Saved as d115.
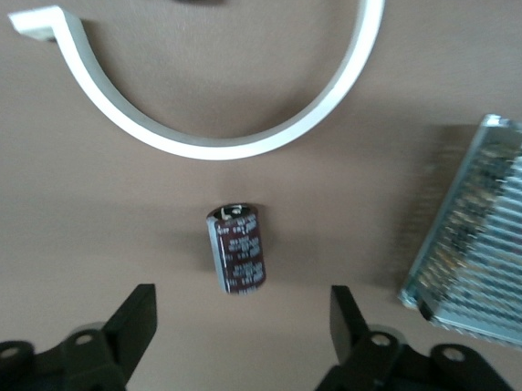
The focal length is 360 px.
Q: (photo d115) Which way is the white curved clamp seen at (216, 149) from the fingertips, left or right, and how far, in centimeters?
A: Left: 1.5 centimeters.
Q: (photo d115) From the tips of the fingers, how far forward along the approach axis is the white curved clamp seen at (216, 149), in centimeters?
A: Approx. 3.0 centimeters.
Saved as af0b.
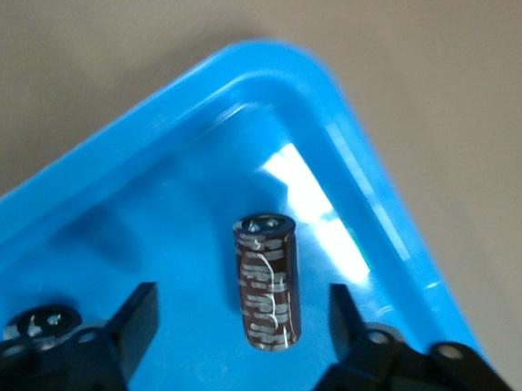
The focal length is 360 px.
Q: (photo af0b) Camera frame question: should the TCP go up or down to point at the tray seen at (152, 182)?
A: Up.
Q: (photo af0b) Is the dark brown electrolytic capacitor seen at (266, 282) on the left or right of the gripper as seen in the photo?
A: Right.
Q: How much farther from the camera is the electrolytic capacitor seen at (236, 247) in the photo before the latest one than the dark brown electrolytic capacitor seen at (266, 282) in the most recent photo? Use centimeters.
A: 4.7 centimeters.
